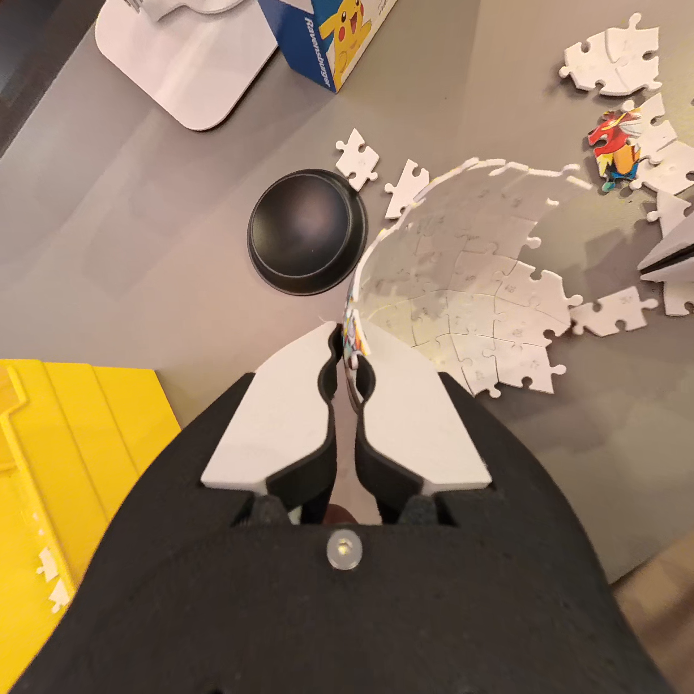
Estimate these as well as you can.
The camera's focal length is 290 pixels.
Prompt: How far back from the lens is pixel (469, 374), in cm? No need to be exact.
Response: Depth: 18 cm.

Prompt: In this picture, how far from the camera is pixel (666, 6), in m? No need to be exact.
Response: Its depth is about 0.16 m.

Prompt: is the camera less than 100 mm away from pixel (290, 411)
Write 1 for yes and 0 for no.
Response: 1

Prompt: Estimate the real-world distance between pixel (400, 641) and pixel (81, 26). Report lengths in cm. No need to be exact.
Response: Best guess: 46 cm.

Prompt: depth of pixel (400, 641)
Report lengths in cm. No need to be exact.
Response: Estimated at 4 cm.

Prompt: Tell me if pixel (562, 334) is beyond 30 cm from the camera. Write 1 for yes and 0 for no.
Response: 0

